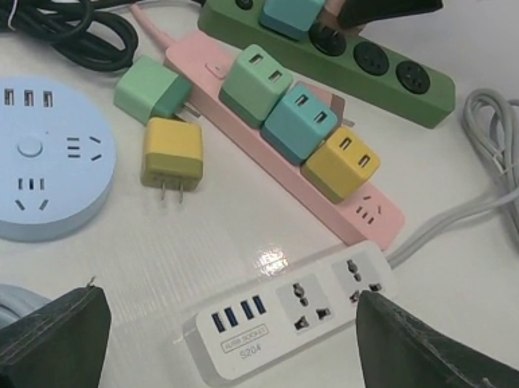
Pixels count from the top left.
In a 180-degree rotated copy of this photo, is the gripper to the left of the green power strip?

No.

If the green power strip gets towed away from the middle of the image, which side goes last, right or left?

Left.

